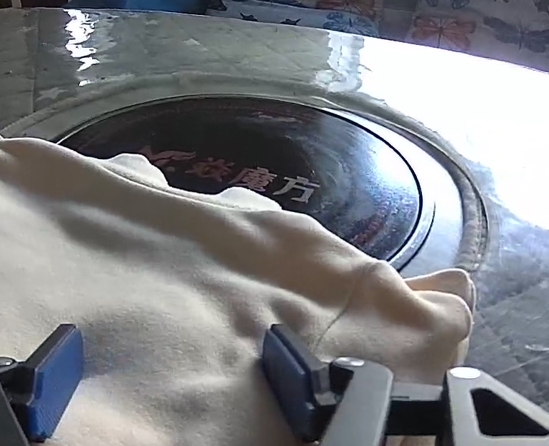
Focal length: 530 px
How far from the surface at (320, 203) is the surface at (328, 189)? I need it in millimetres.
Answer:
roughly 15mm
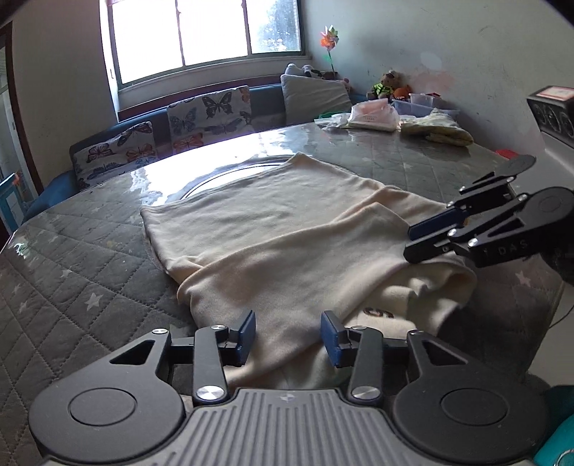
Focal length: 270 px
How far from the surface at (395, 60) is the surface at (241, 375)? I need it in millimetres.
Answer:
roughly 2341mm
